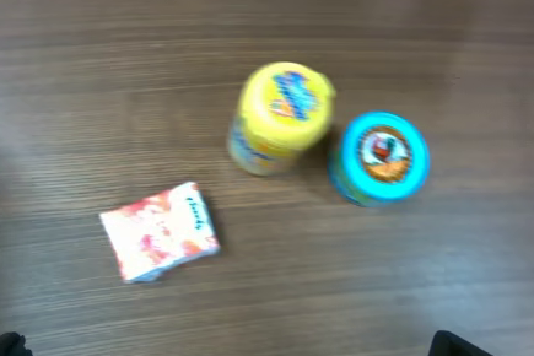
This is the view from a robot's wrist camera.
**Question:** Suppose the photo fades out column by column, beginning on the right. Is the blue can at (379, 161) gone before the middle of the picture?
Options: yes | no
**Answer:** yes

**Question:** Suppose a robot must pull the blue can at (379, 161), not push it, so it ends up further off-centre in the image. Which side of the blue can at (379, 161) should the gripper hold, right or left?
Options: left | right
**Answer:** right

